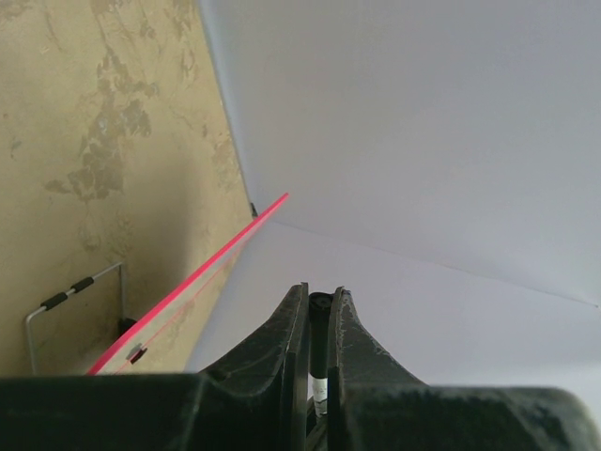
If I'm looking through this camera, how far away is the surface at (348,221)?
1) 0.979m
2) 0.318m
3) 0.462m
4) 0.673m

1) 0.979m

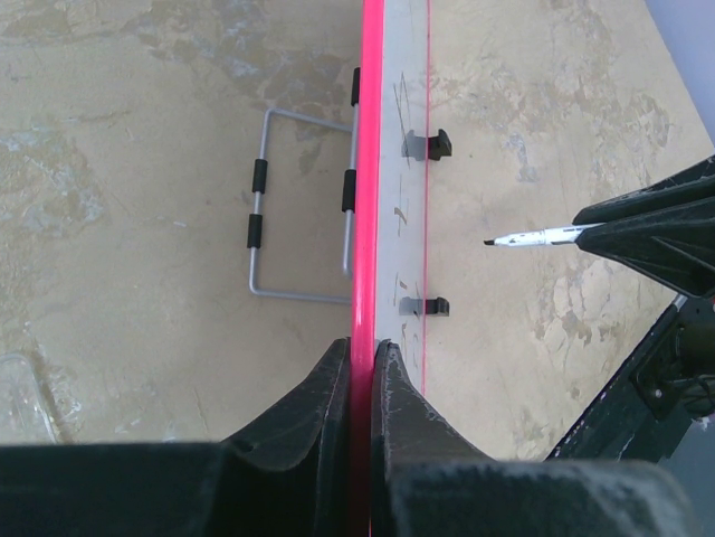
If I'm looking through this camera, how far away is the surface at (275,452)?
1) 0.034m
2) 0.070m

2) 0.070m

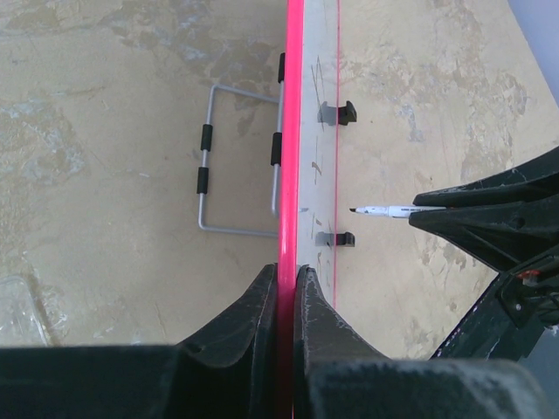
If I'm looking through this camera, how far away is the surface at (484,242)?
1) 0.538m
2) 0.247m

2) 0.247m

